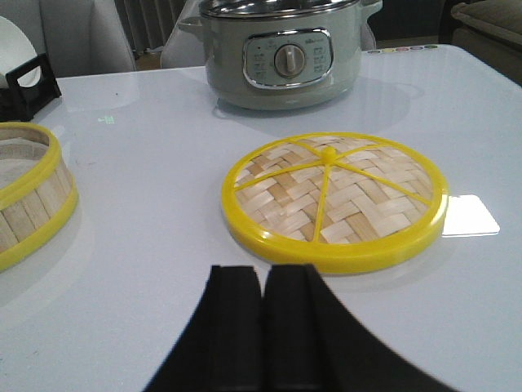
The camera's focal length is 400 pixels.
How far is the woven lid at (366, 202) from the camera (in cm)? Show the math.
Actual size ~ 20.4 cm
Endpoints: (223, 202), (447, 202)
Size in pixels = 447 - 223 = 224 px
Depth = focal length * actual size / size in pixels = 400 * 20.4 / 224 = 36.4 cm
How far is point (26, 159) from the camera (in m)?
0.48
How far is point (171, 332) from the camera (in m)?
0.29
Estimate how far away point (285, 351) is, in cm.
8.2
